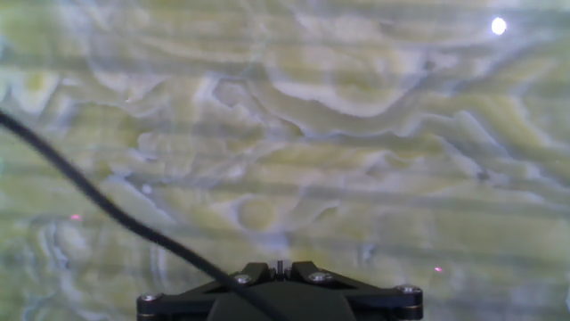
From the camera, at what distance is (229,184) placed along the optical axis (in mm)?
286

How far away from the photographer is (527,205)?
27.3 cm

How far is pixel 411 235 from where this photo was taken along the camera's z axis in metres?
0.288

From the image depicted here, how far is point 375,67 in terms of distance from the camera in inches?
9.84

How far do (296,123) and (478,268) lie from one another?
0.170 metres

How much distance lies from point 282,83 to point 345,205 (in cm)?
9.6

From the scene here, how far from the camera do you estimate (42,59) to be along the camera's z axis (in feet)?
0.871

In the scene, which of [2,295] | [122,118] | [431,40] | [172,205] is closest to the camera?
[431,40]

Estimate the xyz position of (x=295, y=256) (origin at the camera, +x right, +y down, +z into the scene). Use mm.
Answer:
(6, 75, 302)

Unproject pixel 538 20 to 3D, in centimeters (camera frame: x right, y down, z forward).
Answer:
(14.5, -7.9, 23.3)

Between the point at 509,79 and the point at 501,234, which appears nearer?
the point at 509,79

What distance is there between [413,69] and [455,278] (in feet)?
0.517

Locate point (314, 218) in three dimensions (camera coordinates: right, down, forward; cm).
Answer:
(2.0, 4.4, 29.0)

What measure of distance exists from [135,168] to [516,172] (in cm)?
25.9

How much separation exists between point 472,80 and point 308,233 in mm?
149

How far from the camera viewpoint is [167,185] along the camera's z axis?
29.0 centimetres

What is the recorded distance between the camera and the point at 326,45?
24.8cm

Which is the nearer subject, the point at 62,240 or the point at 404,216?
the point at 404,216

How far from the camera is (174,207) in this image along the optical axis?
29.6cm

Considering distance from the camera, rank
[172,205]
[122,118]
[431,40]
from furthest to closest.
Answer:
[172,205] → [122,118] → [431,40]

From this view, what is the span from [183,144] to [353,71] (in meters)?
0.124

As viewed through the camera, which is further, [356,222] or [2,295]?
[2,295]

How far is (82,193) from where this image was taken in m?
0.298
